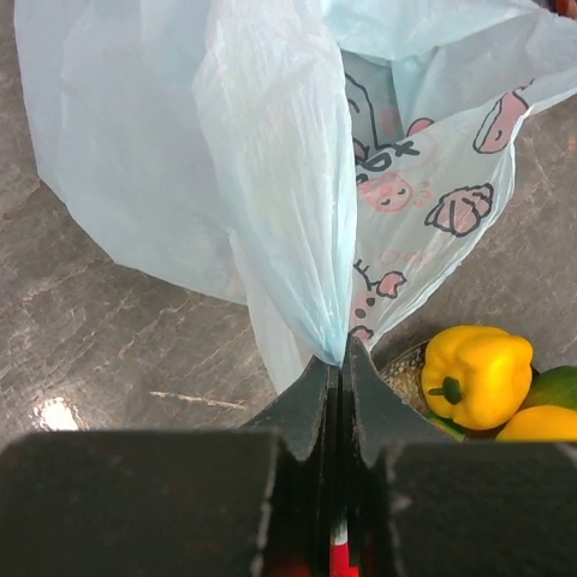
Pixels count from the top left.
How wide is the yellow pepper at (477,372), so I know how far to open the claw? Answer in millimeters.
83 mm
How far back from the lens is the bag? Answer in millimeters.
130 mm
